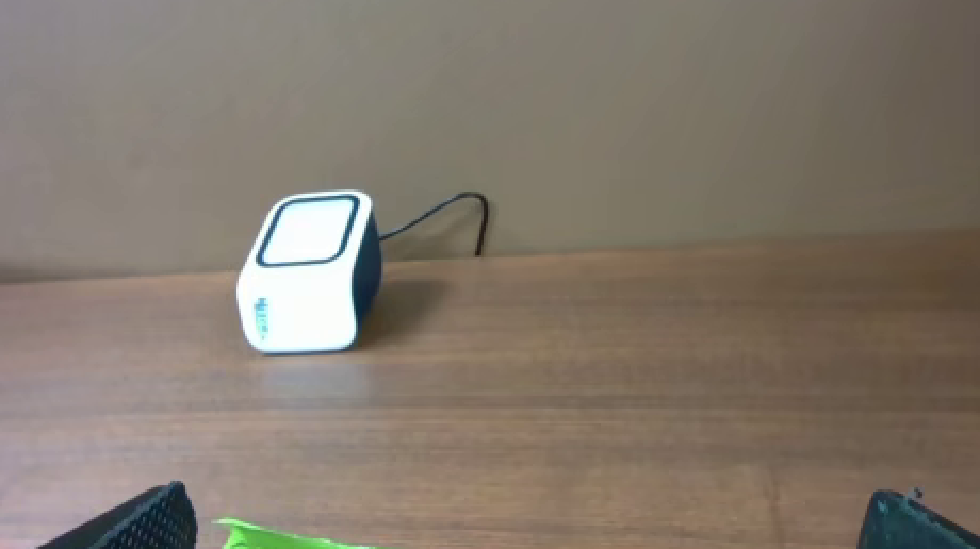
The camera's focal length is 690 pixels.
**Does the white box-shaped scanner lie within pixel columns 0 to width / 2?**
yes

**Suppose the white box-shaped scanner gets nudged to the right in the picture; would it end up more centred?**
yes

